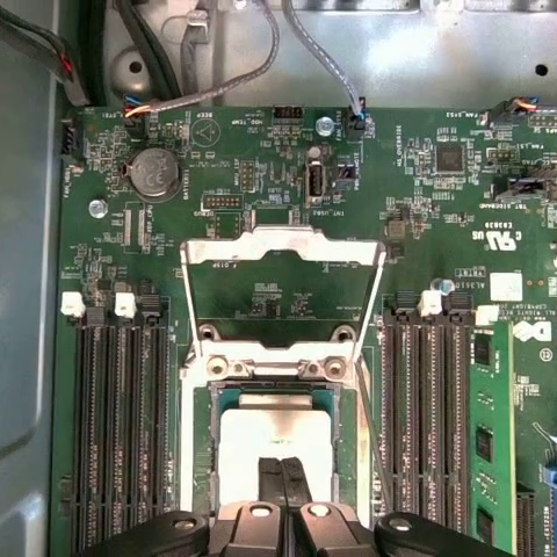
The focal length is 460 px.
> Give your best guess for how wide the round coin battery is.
2.2 centimeters
